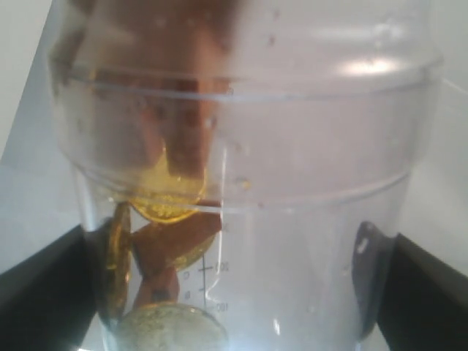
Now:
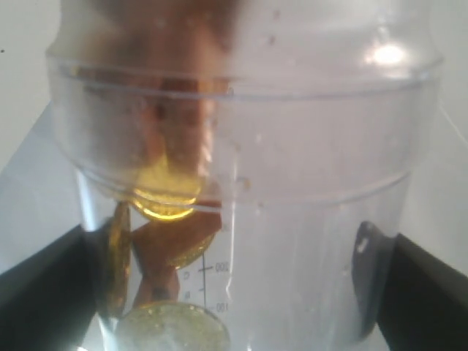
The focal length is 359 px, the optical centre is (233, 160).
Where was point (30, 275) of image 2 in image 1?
on the gripper
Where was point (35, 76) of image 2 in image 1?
out of view
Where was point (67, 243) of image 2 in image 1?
on the gripper
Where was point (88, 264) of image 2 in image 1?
on the gripper
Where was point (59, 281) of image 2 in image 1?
on the gripper
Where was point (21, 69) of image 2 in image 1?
out of view
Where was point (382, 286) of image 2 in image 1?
on the gripper
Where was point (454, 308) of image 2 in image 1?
on the gripper
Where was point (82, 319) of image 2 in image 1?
on the gripper
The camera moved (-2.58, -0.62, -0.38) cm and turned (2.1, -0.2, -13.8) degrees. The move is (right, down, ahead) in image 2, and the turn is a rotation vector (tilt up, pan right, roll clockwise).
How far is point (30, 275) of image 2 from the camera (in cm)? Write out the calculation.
Match in image 1: it moves with the camera, so can't triangulate
Depth by eye ≈ 8.1 cm
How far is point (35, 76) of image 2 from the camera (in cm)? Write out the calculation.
Match in image 1: out of view, so can't triangulate
Depth by eye ≈ 33.5 cm
